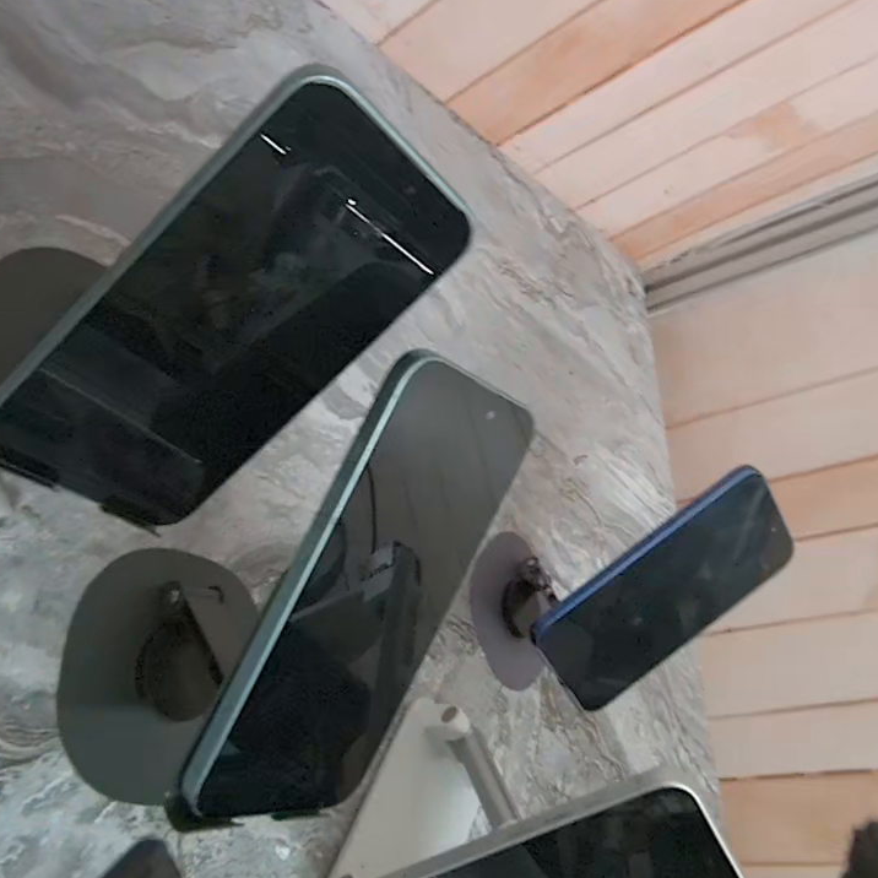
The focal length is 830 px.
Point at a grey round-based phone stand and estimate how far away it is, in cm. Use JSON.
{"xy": [163, 617], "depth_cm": 30.0}
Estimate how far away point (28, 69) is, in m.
0.312
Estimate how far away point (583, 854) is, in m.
0.299
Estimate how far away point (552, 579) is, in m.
0.543
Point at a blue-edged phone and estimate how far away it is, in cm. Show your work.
Position in the image: (720, 546)
Endpoints: (556, 675), (776, 505)
Apparent size = sqrt((776 - 556)**2 + (675 - 505)**2) = 278 px
Actual size ~ 14.6 cm
Depth = focal length * actual size / apparent size = 830 * 14.6 / 278 = 43.6 cm
